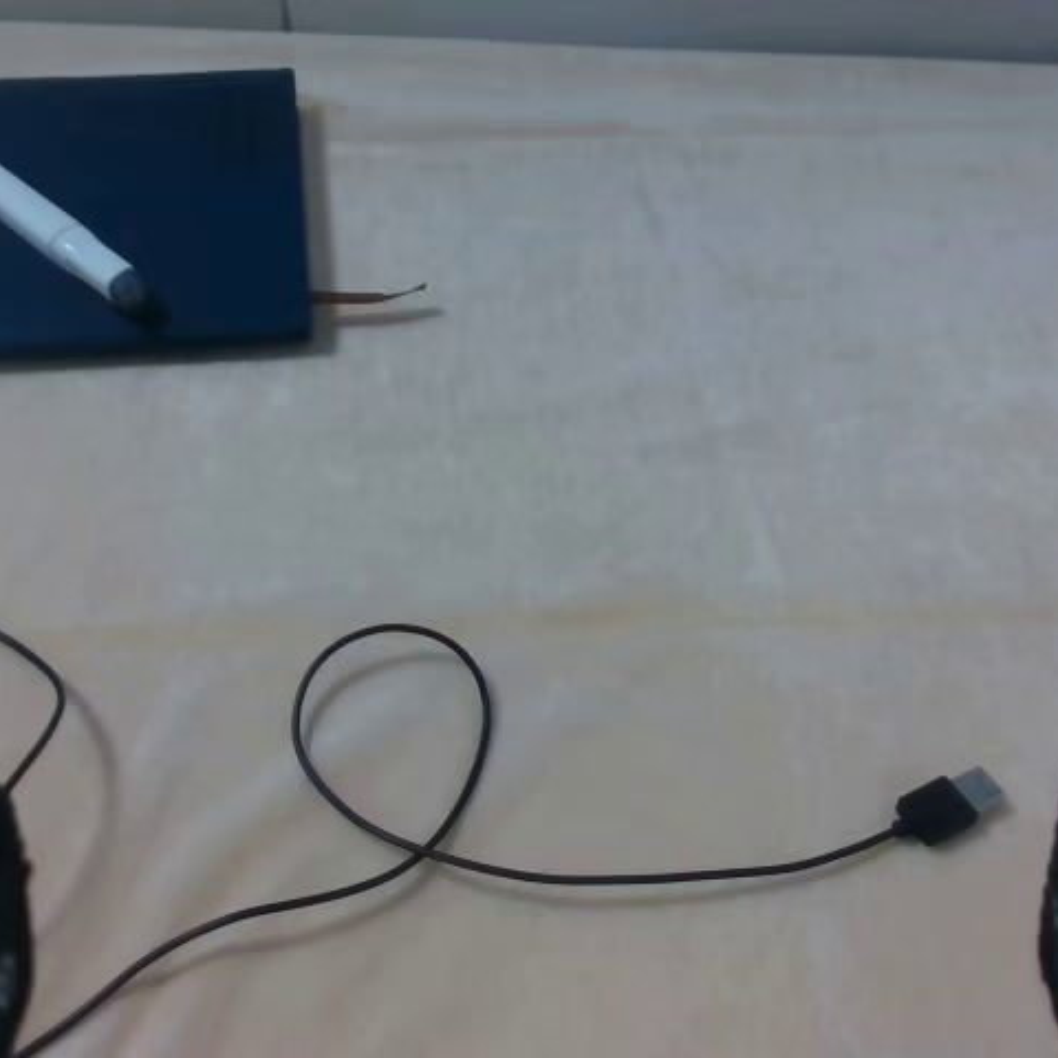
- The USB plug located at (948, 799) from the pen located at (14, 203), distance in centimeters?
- 38.9 centimetres
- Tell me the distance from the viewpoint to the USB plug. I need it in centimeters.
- 39.1 centimetres
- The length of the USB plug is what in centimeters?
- 3.3 centimetres
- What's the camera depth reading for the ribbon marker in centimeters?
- 52.4 centimetres
